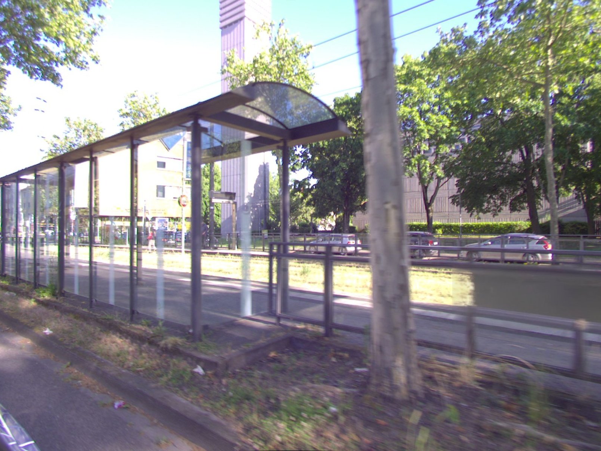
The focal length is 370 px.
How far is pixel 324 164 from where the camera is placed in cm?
3170

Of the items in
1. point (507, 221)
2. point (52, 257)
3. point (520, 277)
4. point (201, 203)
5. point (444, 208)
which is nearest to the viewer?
point (201, 203)

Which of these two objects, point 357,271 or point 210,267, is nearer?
point 357,271

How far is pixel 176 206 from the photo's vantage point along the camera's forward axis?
75.6 meters

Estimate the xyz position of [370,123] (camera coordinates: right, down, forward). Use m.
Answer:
(0.51, -0.72, 2.73)

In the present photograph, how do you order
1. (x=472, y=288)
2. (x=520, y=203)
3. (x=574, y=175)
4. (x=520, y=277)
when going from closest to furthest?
(x=472, y=288)
(x=520, y=277)
(x=574, y=175)
(x=520, y=203)

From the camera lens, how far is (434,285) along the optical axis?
8.66 meters

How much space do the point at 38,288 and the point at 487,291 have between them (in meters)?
9.07

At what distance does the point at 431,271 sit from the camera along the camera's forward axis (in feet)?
37.6

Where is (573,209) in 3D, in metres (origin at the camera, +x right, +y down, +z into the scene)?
(29.43, -1.68, 40.98)

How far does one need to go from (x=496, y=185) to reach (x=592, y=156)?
643 centimetres

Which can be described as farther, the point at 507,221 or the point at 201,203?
the point at 507,221

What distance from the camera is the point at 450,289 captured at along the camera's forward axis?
27.1 ft

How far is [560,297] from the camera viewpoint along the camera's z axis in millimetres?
7093

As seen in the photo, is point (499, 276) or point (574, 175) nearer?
point (499, 276)

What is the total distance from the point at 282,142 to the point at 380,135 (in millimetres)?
2484

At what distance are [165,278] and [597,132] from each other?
25.0 meters

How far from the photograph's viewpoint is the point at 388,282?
9.52 metres

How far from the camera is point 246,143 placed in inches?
177

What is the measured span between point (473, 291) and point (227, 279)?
6.37 m

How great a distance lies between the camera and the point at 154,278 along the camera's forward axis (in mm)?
8312

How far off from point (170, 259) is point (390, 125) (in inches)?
660

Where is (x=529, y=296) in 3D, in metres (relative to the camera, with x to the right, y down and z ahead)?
(4.58, 1.38, 7.61)
